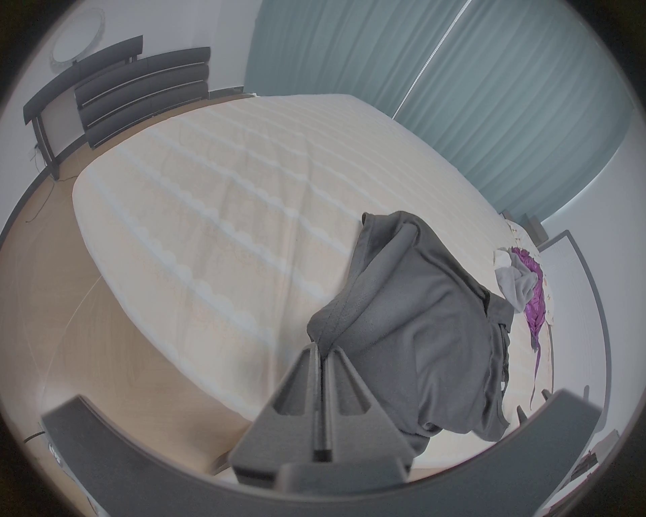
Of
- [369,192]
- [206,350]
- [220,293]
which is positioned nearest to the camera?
[206,350]

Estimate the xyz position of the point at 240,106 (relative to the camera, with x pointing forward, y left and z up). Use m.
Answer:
(0.374, 0.236, 0.437)

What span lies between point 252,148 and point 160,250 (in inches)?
9.86

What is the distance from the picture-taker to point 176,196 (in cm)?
19.3

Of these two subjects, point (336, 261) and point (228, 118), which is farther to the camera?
point (228, 118)

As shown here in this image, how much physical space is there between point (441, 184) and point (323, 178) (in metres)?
0.551

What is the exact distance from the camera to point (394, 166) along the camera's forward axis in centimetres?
47.0

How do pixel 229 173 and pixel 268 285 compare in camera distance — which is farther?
pixel 229 173

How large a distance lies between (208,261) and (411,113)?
1.680m

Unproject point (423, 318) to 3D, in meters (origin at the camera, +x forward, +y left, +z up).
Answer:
(0.234, -0.154, -0.091)

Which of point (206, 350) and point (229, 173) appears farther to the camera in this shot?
point (229, 173)

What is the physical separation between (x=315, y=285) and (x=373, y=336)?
0.298ft

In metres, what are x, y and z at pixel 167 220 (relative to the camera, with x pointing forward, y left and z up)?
(0.175, 0.199, 0.049)

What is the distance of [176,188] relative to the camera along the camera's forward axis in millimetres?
198

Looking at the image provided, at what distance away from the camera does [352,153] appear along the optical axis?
0.408m

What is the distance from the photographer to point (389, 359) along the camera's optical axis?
177mm

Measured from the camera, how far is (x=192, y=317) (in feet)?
0.484

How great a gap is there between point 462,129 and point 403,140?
84.3 cm

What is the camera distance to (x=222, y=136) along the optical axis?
283mm

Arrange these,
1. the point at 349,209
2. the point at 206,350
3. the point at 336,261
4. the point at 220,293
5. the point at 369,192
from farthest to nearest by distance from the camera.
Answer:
1. the point at 369,192
2. the point at 349,209
3. the point at 336,261
4. the point at 220,293
5. the point at 206,350

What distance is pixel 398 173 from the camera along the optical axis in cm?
44.9

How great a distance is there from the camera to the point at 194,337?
141 mm

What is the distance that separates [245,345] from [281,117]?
1.770 ft
